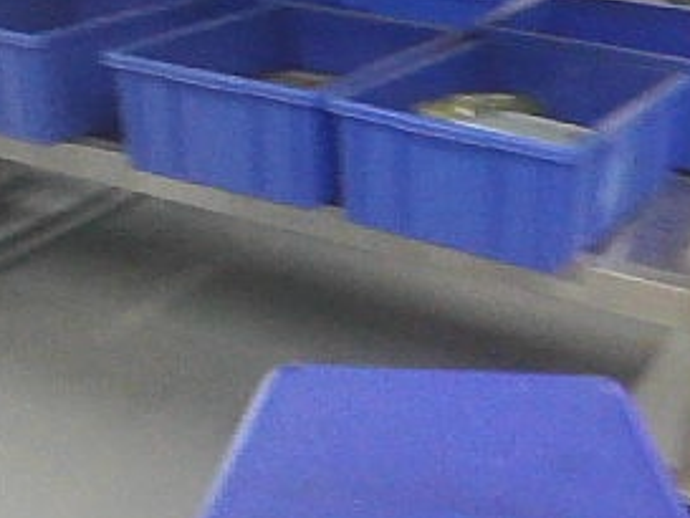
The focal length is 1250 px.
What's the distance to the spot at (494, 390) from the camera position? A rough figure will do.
About 12 cm
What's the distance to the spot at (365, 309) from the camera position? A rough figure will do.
About 224 cm
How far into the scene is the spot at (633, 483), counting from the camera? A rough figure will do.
About 10 cm
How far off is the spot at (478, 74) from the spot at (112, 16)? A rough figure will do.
About 68 cm
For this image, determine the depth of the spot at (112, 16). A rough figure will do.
About 216 cm
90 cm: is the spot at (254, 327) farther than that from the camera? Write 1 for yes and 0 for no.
1
